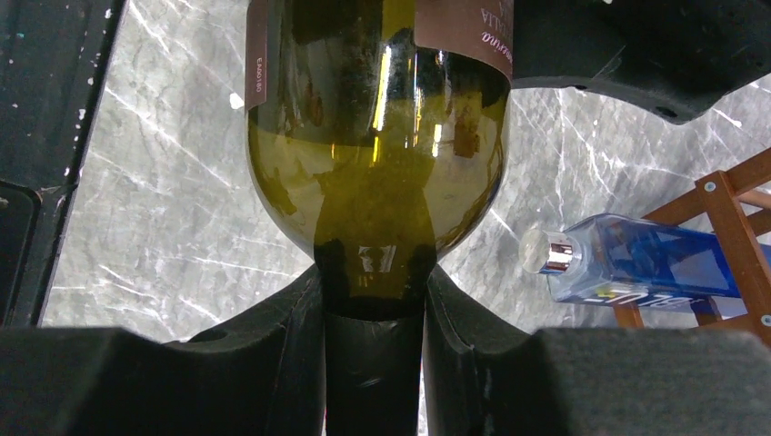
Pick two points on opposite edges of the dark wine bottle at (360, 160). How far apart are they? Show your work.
Physical size ≈ 6.5 cm
Endpoints: (249, 160), (505, 160)
Apparent size = 505 - 249 = 256 px
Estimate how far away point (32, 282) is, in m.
0.259
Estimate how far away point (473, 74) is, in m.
0.086
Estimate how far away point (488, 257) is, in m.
0.368
